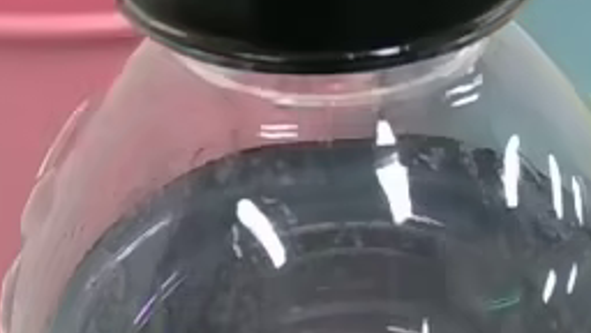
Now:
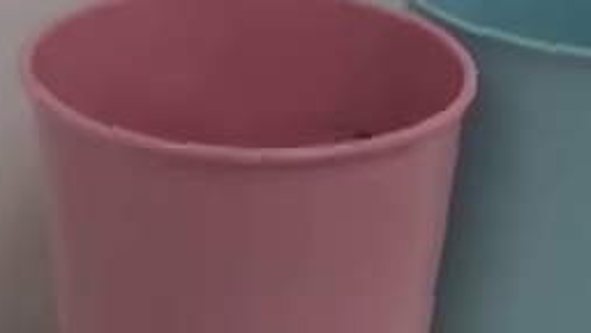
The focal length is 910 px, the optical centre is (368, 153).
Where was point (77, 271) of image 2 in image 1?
out of view
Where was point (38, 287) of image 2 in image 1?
out of view
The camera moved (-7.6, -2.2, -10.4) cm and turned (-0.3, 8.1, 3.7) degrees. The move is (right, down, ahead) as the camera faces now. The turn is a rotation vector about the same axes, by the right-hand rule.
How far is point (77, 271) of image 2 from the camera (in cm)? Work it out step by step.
Match in image 1: out of view, so can't triangulate
Depth ≈ 31.0 cm
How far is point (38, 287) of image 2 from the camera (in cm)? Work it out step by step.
Match in image 1: out of view, so can't triangulate
Depth ≈ 47.8 cm
